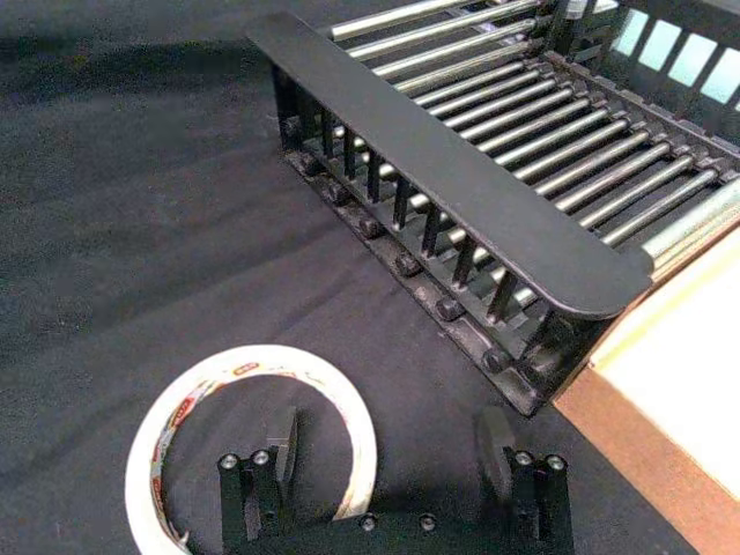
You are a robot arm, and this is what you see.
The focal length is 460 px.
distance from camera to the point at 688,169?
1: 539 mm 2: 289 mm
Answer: 2: 289 mm
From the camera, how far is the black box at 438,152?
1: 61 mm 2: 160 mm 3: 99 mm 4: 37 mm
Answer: 2: 160 mm
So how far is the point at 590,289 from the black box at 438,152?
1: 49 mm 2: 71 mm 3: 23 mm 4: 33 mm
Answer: 2: 71 mm
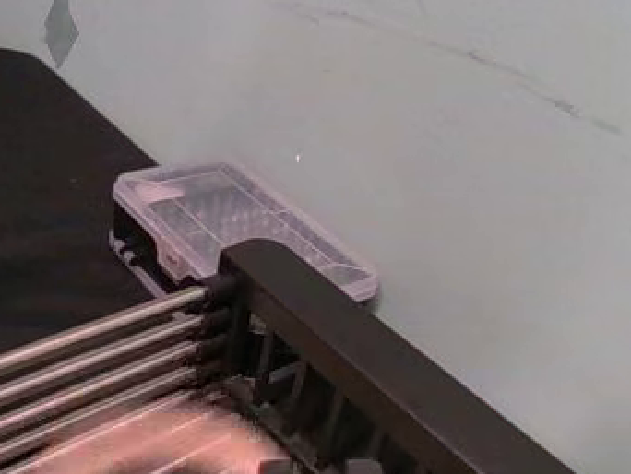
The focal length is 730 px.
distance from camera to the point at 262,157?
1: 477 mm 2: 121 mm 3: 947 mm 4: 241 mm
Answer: 1: 477 mm
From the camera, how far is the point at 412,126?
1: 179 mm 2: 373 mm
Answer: 2: 373 mm
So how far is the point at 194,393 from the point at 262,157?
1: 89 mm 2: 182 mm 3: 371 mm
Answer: 2: 182 mm
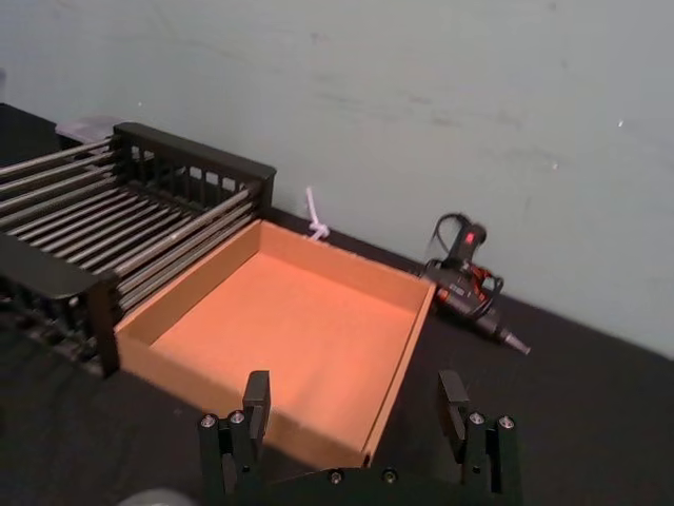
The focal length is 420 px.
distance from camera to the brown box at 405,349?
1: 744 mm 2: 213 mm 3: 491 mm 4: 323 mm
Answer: 4: 323 mm
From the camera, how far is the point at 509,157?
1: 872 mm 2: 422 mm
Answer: 2: 422 mm
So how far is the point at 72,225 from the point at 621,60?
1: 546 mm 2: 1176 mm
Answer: 1: 546 mm
